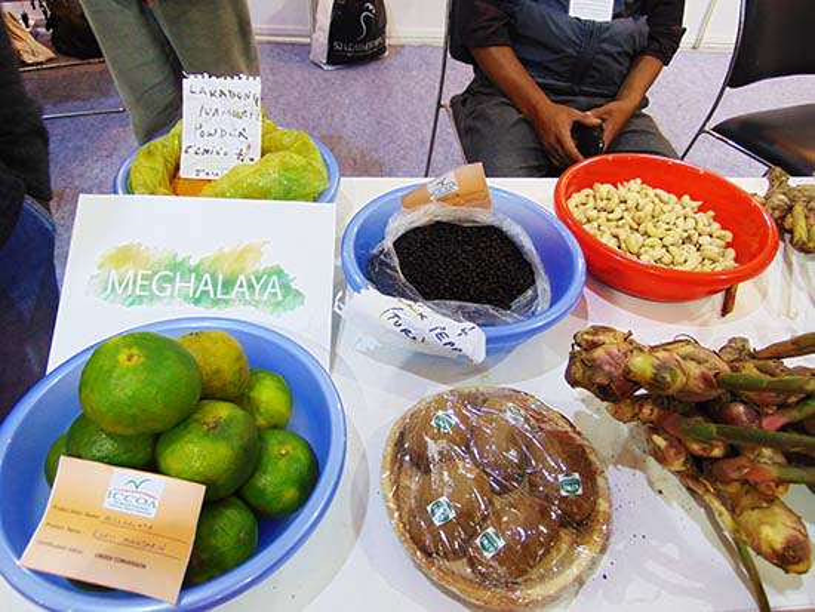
I need to know which is nearer the camera, the red plastic bowl at (676,183) or the small printed card at (197,268). Tell me briefly. The small printed card is in front.
Guess how far the plastic bag of black seeds at (461,264) is from the lens. Tell me briefly. Estimated at 930 mm.
Roughly how long would you say the small printed card at (197,268) is? Tell me briefly. Roughly 268 mm at its longest.
Give an estimate of the overall length of the blue plastic bowl at (510,206). Tell me briefly. 261 mm or so.
Say the depth of the pile of green oranges at (196,433). Tell me briefly. 689 mm, roughly.
